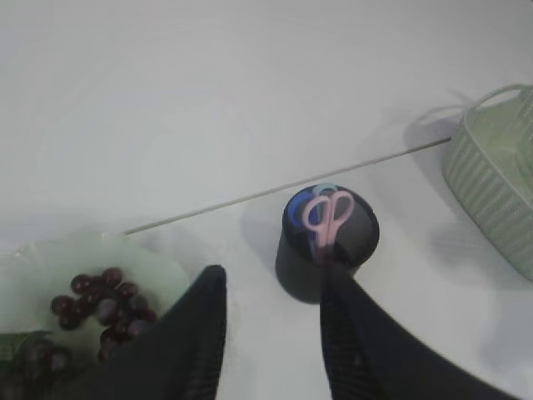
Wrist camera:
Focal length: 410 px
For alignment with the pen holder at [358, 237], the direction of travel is right.
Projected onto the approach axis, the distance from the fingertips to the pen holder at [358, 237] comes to twenty-two centimetres.
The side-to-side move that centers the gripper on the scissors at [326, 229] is five centimetres right.
